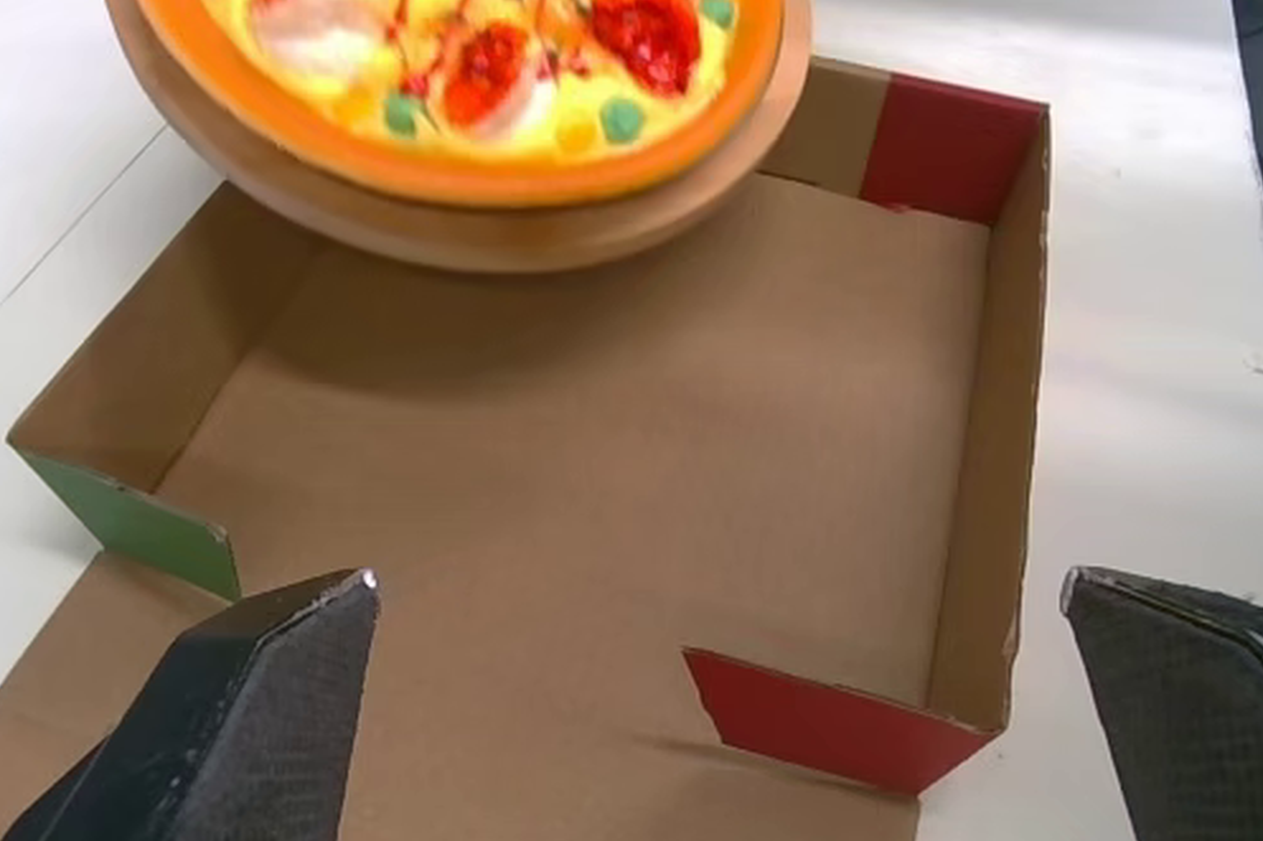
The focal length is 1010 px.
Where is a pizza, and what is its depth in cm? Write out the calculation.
Position in the image: (489, 34)
Edges: (227, 40), (738, 40)
Size in pixels = 738 - 227 = 511 px
Real size ≈ 12.6 cm
Depth = focal length · real size / size in pixels = 1010 · 12.6 / 511 = 24.9 cm
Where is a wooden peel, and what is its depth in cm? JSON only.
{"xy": [471, 240], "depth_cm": 23.6}
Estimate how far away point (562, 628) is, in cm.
24.0
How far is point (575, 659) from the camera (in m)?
0.237
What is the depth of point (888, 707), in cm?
19.6
